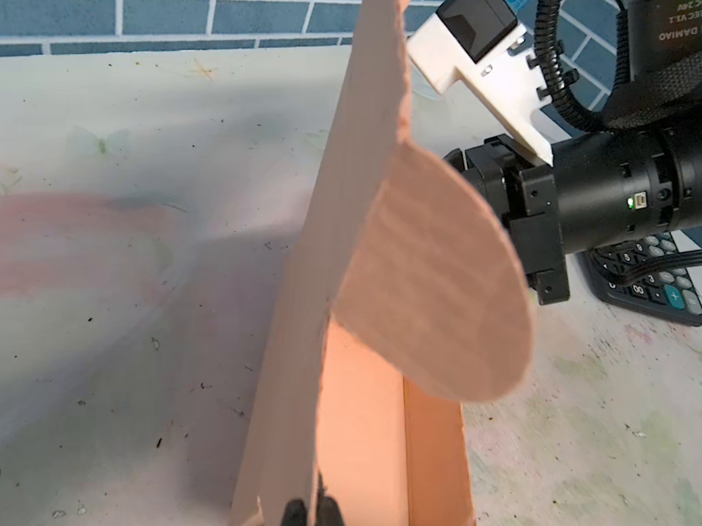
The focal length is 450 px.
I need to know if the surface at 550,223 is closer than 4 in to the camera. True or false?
false
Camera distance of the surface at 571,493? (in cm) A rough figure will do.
31 cm
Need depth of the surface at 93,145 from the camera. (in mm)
331 mm
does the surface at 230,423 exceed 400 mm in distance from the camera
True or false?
false
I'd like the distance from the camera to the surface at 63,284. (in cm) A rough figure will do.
26 cm
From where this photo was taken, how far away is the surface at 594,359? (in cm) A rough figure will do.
40 cm
